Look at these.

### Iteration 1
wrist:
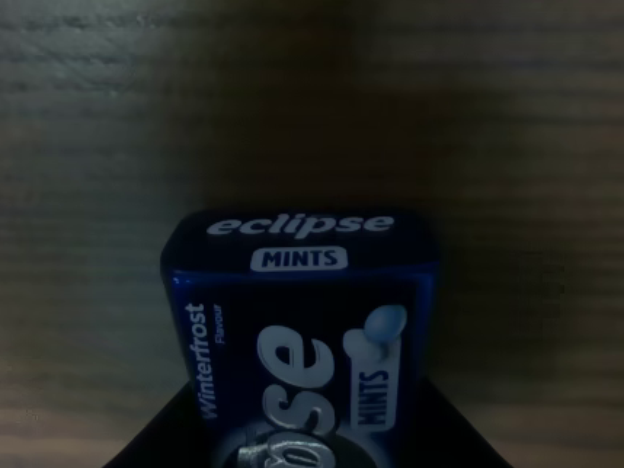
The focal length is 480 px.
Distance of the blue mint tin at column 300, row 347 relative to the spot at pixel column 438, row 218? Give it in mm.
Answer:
36

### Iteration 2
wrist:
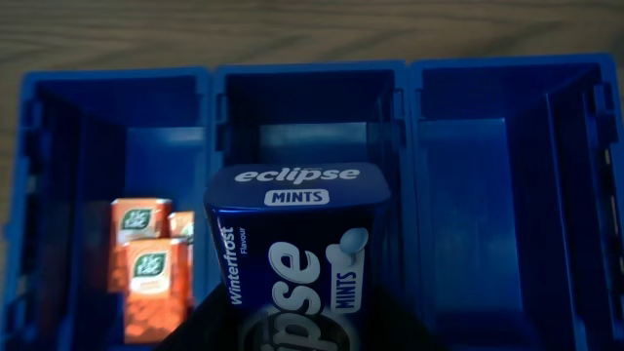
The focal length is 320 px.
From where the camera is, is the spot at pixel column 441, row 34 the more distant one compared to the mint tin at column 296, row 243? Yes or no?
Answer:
Yes.
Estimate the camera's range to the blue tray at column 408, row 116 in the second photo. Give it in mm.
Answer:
159
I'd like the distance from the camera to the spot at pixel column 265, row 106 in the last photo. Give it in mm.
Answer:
209

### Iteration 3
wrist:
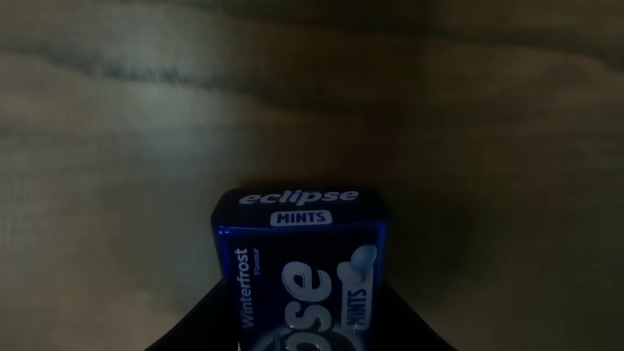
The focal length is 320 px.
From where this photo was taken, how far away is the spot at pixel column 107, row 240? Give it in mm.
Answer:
95
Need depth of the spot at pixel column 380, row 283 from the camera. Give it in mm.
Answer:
71
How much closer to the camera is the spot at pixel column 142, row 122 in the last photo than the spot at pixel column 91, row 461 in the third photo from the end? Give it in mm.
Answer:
27
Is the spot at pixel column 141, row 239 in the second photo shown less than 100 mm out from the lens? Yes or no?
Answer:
No.

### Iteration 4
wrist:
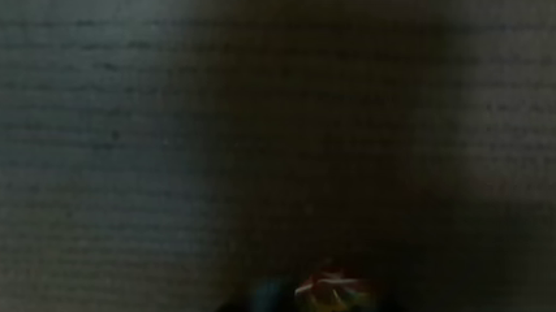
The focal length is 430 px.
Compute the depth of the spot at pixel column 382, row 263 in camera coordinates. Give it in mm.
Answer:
92

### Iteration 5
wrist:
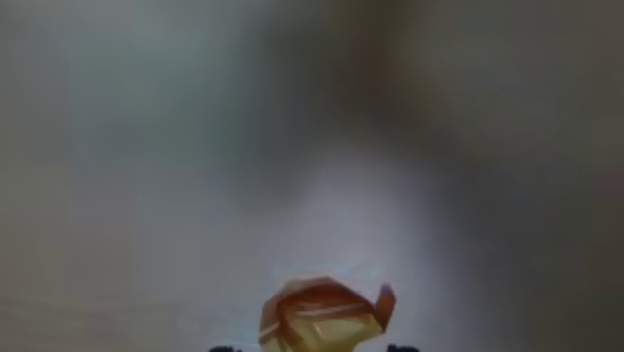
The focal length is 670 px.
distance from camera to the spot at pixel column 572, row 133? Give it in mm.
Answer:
184
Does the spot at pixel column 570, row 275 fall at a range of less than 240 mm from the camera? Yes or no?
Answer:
Yes.
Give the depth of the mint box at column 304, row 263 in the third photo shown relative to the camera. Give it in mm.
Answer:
67
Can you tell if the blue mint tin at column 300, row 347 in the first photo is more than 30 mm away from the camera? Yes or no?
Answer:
Yes.
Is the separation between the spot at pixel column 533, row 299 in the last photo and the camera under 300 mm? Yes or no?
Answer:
Yes.
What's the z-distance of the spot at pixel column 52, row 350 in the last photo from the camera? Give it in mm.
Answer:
208
